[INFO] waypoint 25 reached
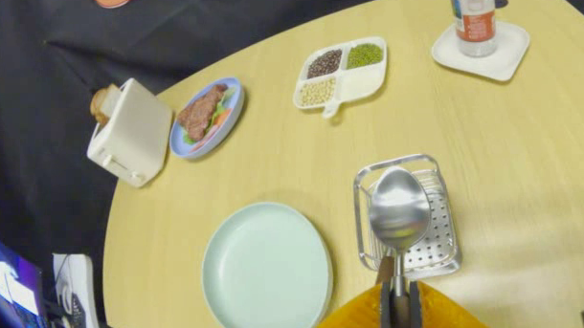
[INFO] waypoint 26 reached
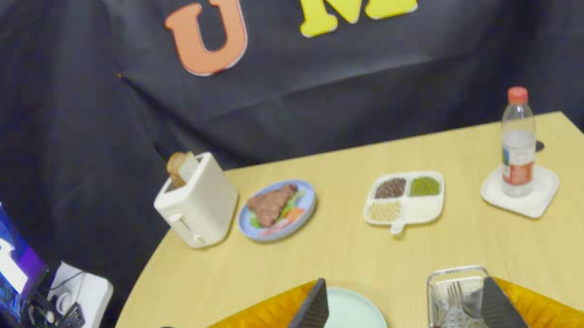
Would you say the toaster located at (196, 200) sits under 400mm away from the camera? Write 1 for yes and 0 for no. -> 0
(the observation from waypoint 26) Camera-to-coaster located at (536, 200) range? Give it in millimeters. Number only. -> 404
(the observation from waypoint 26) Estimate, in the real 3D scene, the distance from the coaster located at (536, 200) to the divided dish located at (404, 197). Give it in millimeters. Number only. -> 254
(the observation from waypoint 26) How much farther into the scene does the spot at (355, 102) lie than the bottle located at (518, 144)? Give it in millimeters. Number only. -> 524
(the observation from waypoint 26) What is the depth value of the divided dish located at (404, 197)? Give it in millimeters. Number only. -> 569
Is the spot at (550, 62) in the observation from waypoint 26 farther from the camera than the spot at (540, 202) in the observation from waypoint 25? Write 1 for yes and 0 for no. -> 1
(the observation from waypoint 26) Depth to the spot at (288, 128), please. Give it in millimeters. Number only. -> 1015
